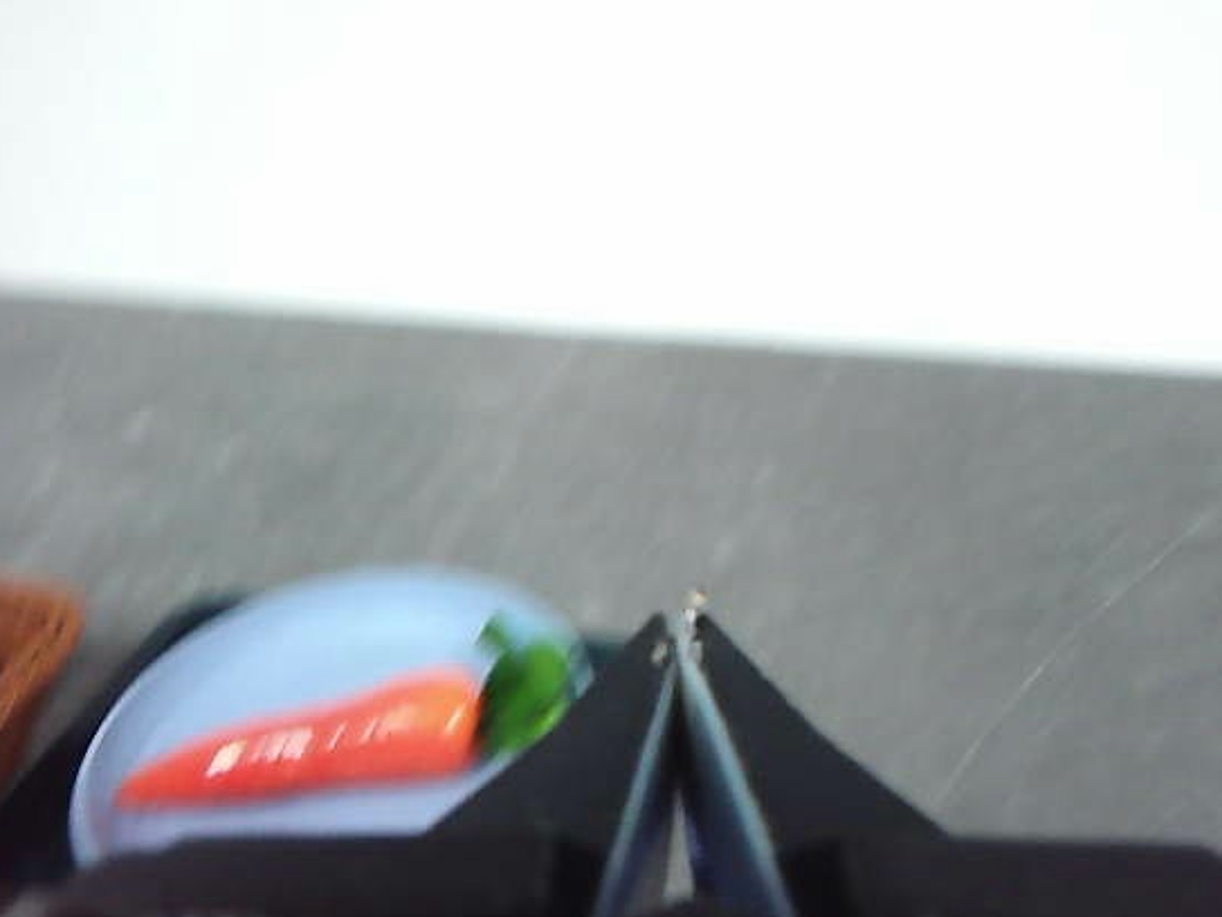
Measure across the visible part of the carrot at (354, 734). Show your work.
True size ≈ 12.8 cm
Edge pixels: (150, 761), (480, 718)
Size in the image = √((480 − 150)² + (761 − 718)²) = 333 px
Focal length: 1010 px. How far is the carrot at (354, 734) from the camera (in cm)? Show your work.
Depth = focal length × true size / size in the image = 1010 × 12.8 / 333 = 38.8 cm
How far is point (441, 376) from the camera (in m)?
0.751
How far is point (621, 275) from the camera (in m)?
0.799
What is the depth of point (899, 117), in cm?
71.2
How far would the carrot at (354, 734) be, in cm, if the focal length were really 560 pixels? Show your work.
Depth = focal length × true size / size in the image = 560 × 12.8 / 333 = 21.5 cm
